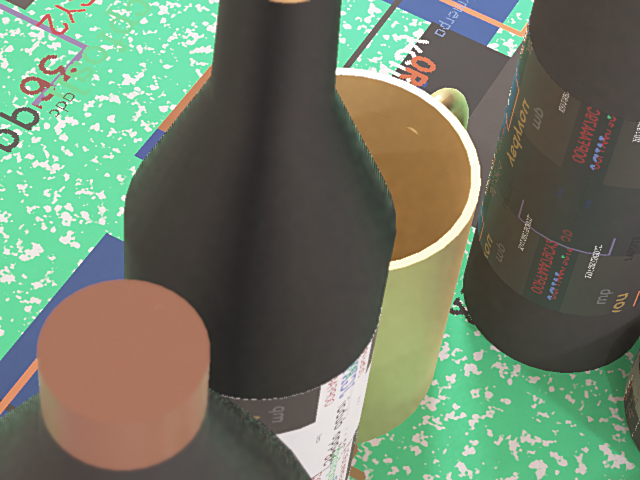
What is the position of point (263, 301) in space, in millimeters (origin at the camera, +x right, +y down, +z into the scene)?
(-15, 16, 453)

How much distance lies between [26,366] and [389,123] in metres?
0.168

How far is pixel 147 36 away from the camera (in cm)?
77.2

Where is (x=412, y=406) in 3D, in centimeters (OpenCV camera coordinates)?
(3.5, 6.3, 65.8)

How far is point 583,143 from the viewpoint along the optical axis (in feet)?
1.895

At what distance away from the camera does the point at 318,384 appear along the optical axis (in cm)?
48.9

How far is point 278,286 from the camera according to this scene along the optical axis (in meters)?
0.451

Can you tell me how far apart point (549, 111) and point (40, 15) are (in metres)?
0.286

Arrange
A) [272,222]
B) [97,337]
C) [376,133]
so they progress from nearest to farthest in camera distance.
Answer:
[97,337] → [272,222] → [376,133]

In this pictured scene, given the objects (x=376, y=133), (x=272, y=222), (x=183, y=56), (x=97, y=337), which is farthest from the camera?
(x=183, y=56)

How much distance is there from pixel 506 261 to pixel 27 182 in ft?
0.675

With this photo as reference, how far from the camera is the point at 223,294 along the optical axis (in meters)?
0.453

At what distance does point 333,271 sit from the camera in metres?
0.456

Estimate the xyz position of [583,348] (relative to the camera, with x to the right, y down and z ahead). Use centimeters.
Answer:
(10.2, 4.2, 66.8)

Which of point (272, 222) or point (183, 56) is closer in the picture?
point (272, 222)

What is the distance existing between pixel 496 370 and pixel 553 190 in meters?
0.104

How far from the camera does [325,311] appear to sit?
460mm

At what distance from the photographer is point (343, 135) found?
0.444 metres

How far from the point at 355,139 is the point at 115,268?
0.851ft

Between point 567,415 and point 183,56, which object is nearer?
point 567,415

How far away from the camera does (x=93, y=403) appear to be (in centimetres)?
29.4

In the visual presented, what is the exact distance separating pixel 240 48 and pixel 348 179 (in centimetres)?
5.6

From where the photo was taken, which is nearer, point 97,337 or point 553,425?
point 97,337
